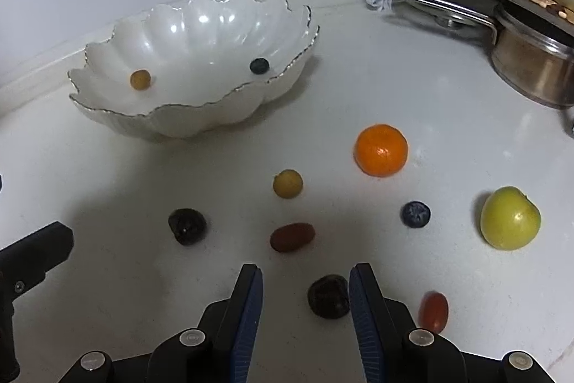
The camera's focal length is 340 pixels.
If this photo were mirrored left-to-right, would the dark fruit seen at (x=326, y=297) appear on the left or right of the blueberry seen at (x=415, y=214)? right
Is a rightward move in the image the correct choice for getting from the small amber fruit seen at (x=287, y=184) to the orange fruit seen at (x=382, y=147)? yes
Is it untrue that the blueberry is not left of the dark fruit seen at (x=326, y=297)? no
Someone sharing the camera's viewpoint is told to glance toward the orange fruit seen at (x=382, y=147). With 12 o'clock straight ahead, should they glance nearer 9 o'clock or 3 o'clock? 3 o'clock
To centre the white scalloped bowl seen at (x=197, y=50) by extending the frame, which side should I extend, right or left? left
